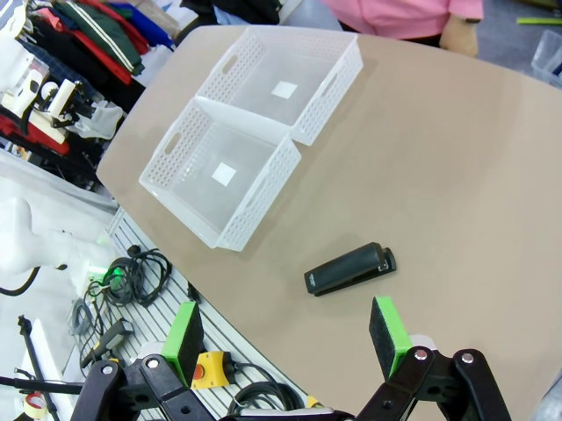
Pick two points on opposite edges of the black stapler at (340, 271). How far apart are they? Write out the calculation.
Physical size ≈ 12.1 cm
Endpoints: (306, 283), (392, 253)
Apparent size = √((392 - 306)² + (283 - 253)²) = 91 px
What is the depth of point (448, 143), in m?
0.417
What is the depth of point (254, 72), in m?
0.671
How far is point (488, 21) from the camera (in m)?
1.358
